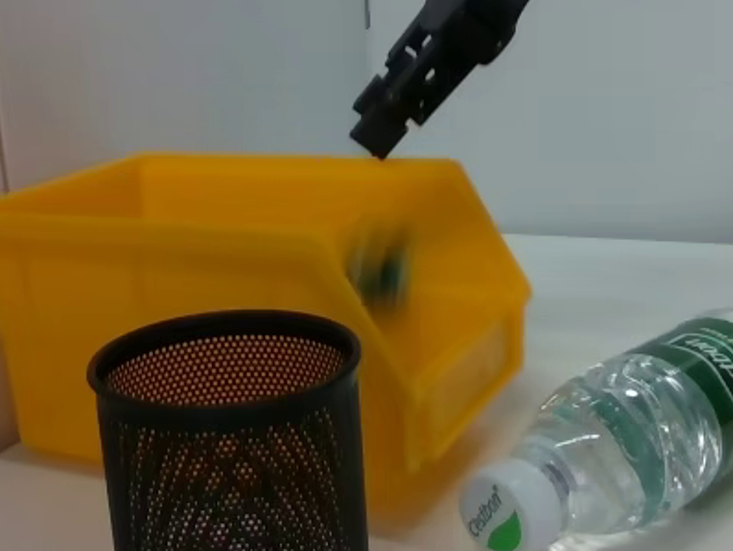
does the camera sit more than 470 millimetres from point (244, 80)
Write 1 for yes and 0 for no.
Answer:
1
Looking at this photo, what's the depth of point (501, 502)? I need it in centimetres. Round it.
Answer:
38 centimetres.
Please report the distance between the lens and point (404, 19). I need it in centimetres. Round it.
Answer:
Estimated at 85 centimetres.
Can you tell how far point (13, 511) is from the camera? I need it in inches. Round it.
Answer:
I'd estimate 18 inches.
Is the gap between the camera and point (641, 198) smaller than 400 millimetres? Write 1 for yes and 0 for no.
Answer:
0
